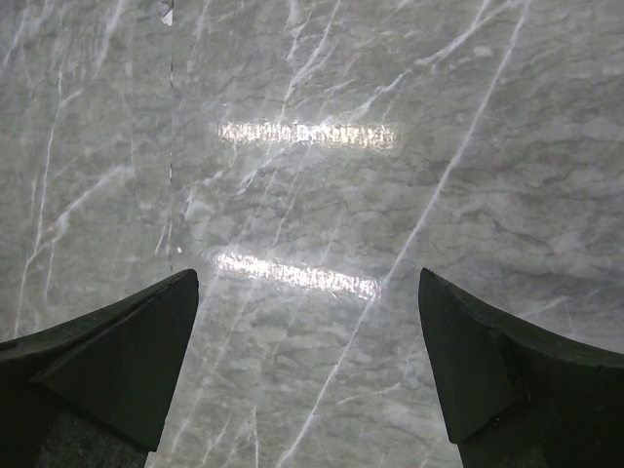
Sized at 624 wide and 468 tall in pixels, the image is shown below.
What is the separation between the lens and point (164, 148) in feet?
0.892

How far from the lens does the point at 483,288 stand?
211 millimetres

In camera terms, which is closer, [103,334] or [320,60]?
[103,334]

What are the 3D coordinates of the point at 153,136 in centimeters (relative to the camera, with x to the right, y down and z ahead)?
(-11.9, -6.8, 27.4)

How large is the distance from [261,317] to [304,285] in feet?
0.136

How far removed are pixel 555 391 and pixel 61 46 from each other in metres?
0.372

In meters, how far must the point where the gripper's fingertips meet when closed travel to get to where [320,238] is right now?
0.092

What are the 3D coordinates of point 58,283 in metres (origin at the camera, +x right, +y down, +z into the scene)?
(-0.228, 0.045, 0.331)

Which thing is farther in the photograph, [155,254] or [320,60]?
[155,254]

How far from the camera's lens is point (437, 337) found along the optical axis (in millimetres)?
124

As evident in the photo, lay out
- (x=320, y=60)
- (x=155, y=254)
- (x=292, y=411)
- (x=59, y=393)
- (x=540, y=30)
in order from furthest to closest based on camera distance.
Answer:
(x=155, y=254), (x=292, y=411), (x=320, y=60), (x=540, y=30), (x=59, y=393)

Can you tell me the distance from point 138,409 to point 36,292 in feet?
1.049

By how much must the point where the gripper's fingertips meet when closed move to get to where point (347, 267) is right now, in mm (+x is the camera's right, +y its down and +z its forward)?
(22, 3, 87)

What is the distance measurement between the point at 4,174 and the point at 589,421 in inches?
17.05

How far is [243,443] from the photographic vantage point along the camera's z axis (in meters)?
0.285

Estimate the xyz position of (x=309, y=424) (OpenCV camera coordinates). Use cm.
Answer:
(-0.7, 13.2, 26.2)

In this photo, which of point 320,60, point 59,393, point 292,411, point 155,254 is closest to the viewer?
point 59,393

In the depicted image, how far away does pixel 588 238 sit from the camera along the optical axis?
190 millimetres

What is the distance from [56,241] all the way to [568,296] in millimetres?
379

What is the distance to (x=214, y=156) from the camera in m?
0.258

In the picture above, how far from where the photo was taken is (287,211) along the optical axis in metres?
0.245

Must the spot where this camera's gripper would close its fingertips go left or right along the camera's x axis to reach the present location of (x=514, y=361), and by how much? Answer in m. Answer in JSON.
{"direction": "right", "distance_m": 0.044}

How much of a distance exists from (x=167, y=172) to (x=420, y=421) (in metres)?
0.237

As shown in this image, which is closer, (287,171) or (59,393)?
(59,393)

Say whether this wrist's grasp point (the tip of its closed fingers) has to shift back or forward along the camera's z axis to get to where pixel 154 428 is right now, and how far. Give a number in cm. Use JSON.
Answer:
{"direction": "back", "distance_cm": 3.8}

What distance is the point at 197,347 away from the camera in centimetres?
28.7

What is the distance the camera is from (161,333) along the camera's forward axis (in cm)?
11.5
